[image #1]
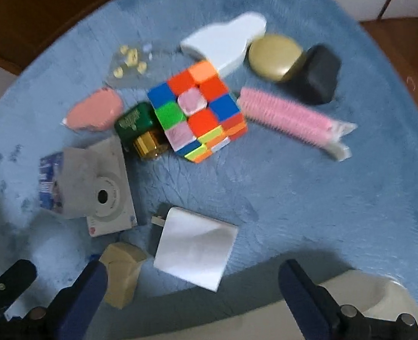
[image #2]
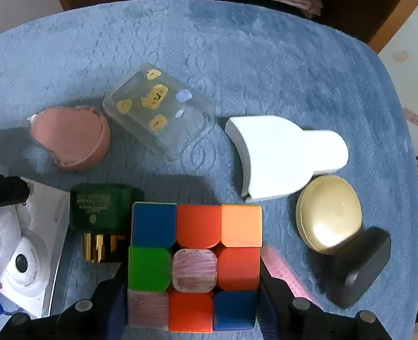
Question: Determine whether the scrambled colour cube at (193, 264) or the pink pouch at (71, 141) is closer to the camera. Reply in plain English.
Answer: The scrambled colour cube is closer.

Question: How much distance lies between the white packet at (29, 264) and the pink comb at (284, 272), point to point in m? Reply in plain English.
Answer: Around 0.151 m.

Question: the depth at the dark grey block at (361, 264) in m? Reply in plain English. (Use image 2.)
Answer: It's roughly 0.111 m from the lens.

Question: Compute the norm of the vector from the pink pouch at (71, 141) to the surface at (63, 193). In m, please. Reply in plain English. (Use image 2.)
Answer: Around 0.035 m, point to point.

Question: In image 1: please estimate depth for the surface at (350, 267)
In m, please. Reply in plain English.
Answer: 0.169 m, roughly.

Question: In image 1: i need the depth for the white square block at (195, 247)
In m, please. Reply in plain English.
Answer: 0.169 m.

